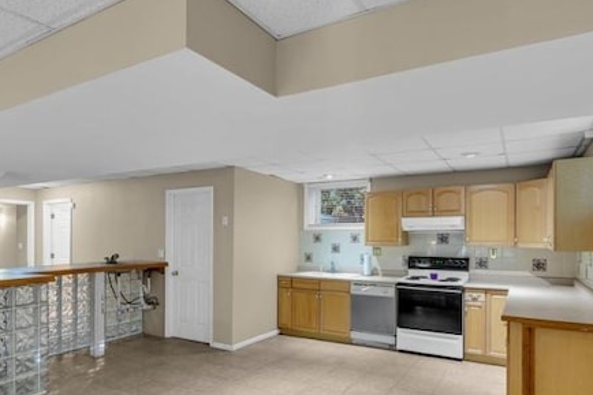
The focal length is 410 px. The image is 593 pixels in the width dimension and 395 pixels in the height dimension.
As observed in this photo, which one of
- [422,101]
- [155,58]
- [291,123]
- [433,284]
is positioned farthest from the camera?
[433,284]

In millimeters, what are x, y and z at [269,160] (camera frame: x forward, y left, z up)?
(4674, 309, 402)

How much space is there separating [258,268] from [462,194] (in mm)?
2757

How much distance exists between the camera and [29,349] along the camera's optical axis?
347cm

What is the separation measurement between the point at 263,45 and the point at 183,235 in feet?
13.4

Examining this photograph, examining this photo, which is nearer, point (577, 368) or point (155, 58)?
point (155, 58)

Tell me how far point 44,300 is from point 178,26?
338 centimetres

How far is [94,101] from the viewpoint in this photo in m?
2.07

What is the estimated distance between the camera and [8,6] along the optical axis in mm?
1642

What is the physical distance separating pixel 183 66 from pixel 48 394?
3.41 metres

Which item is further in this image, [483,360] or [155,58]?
[483,360]

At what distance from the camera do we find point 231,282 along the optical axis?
5.04 m

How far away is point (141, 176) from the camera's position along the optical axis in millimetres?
5945

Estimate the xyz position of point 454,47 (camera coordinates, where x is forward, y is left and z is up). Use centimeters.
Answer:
(165, -60, 56)

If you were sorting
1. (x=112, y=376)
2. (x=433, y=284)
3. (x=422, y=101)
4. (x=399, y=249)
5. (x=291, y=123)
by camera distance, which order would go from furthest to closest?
(x=399, y=249), (x=433, y=284), (x=112, y=376), (x=291, y=123), (x=422, y=101)

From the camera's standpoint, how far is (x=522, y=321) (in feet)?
8.83

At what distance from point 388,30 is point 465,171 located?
157 inches

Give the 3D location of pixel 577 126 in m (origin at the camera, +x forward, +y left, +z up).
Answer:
(3.35, -2.18, 0.54)

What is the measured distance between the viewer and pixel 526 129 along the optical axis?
3.42 m

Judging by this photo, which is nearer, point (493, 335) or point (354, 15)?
point (354, 15)

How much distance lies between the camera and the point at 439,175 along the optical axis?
5.52 metres

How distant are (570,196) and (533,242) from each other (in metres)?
1.30

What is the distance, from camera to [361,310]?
528 centimetres
